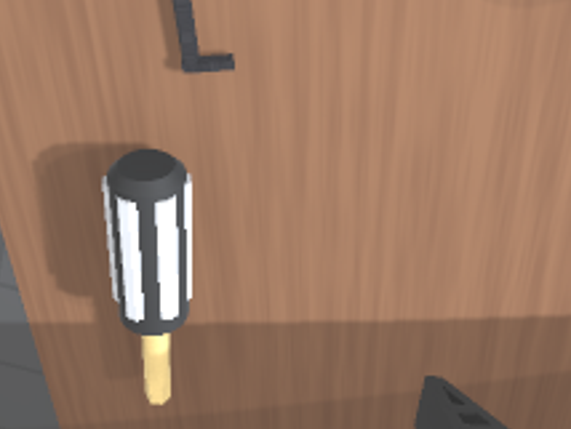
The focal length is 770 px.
closest to cam between the screwdriver near x=150, y=254 and the surface at x=140, y=361?

the screwdriver near x=150, y=254

closest to cam between the hex key near x=188, y=19 and the surface at x=276, y=161?

the hex key near x=188, y=19

Guess how far the surface at x=273, y=19 is from the lens. (in cm)

19.4 centimetres

Give me the range from the camera to the surface at x=172, y=107. (in cm)

21.0 centimetres

How far would I have to move to get from the screwdriver near x=150, y=254 to the surface at x=273, y=19 in a straight line? (in cm)

7.3 centimetres

If you stretched a string from the surface at x=140, y=361 straight to the hex key near x=188, y=19, how long would it be? (in cm)

13.4 centimetres

